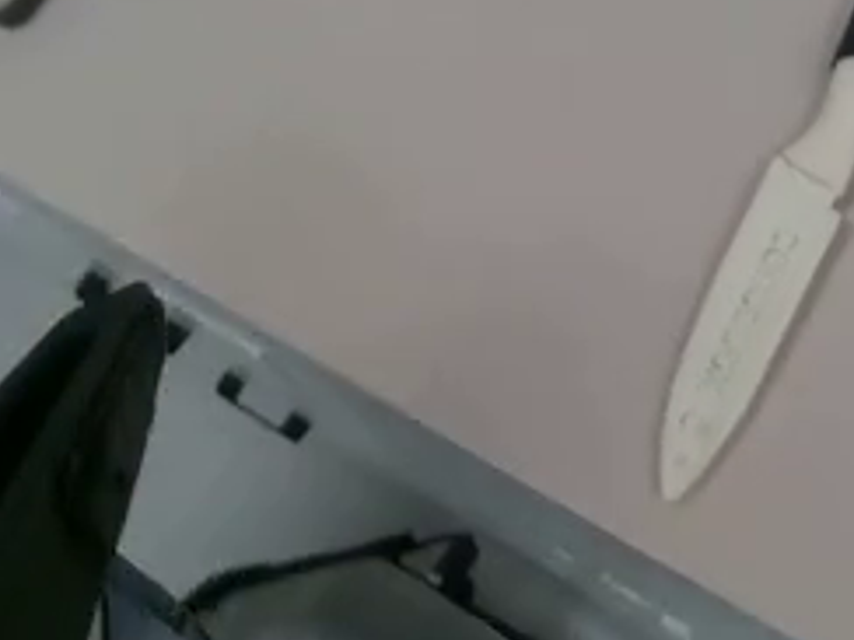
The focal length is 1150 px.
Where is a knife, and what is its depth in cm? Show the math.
Pixel: (768, 264)
Endpoints: (755, 196), (834, 233)
Apparent size = √((834 - 755)² + (233 - 196)²) = 87 px
Physical size ≈ 2.5 cm
Distance = focal length · physical size / apparent size = 1150 · 2.5 / 87 = 33.0 cm
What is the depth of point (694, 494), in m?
0.311
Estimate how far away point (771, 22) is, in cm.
35.0
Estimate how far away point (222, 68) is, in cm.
40.3
